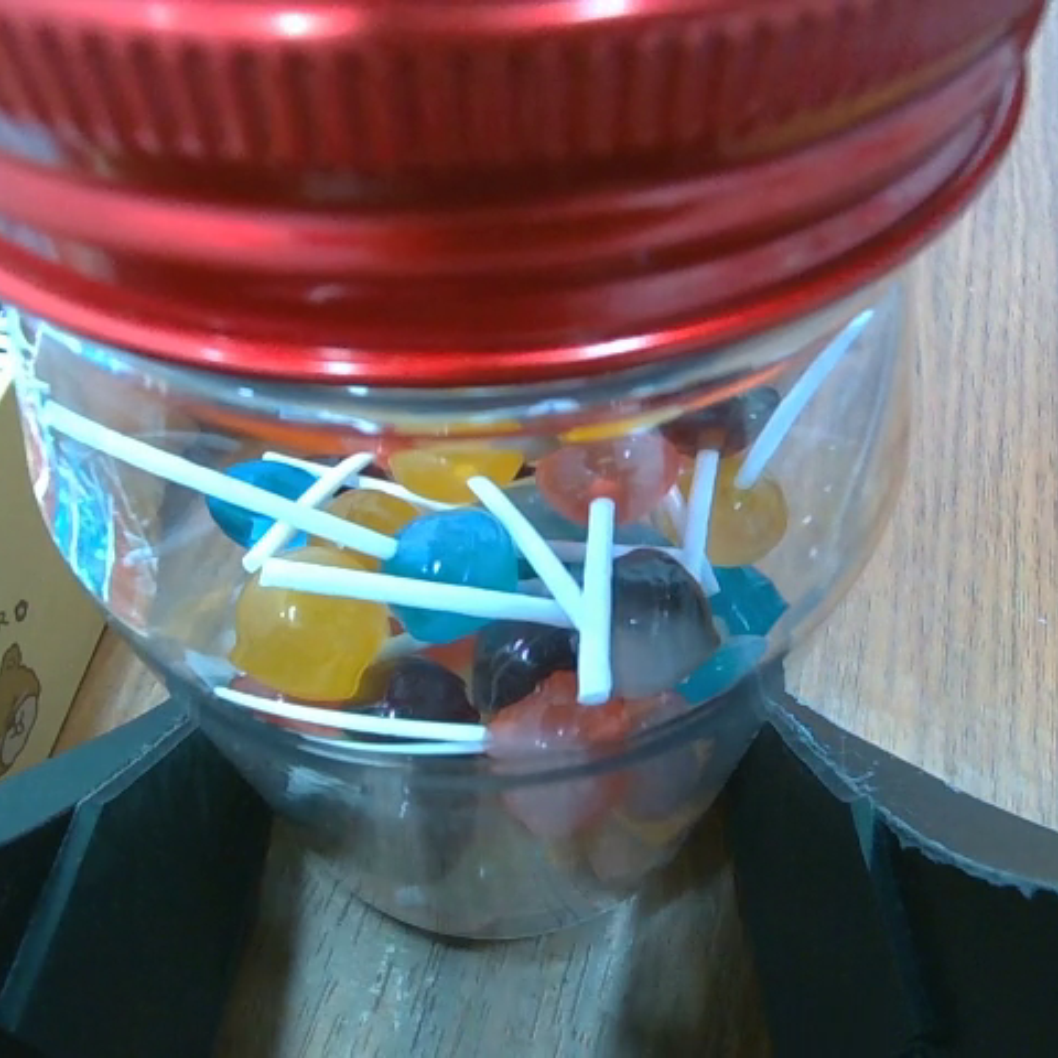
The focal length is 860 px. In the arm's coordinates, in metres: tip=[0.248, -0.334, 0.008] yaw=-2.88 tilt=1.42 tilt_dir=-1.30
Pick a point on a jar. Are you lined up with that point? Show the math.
Jar: at (463, 413)
Going straight down, the gripper lands at: (504, 693)
Offset right in the picture ≈ 0.004 m
Offset up in the picture ≈ -0.025 m, after correcting for the viewing angle (in raw pixels, the point is above the landing spot)
Picture right, in the arm's axes = (cos(yaw), sin(yaw)) = (cos(-2.88), sin(-2.88)) = (-0.966, -0.259)
Picture up, in the arm's axes = (-sin(yaw), cos(yaw)) = (0.259, -0.966)
Move = offset right × picture right + offset up × picture up = 0.004 × (-0.966, -0.259) + (-0.025) × (0.259, -0.966) = (-0.010, 0.023) m
Target = tip + move = (0.248, -0.334) + (-0.010, 0.023) = (0.238, -0.311) m
Length of the move = √((-0.010)² + 0.023²) = 0.025 m
Lined up (within 0.02 m)? 0.025 ≥ 0.02, so no
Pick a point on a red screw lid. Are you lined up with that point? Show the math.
Red screw lid: at (411, 192)
Going straight down, the gripper lands at: (504, 693)
Offset right in the picture ≈ 0.003 m
Offset up in the picture ≈ -0.023 m, after correcting for the viewing angle (in raw pixels, the point is above the landing spot)
Picture right, in the arm's axes = (cos(yaw), sin(yaw)) = (cos(-2.88), sin(-2.88)) = (-0.966, -0.259)
Picture up, in the arm's axes = (-sin(yaw), cos(yaw)) = (0.259, -0.966)
Move = offset right × picture right + offset up × picture up = 0.003 × (-0.966, -0.259) + (-0.023) × (0.259, -0.966) = (-0.009, 0.021) m
Target = tip + move = (0.248, -0.334) + (-0.009, 0.021) = (0.239, -0.313) m
Length of the move = √((-0.009)² + 0.021²) = 0.023 m
Lined up (within 0.02 m)? 0.023 ≥ 0.02, so no
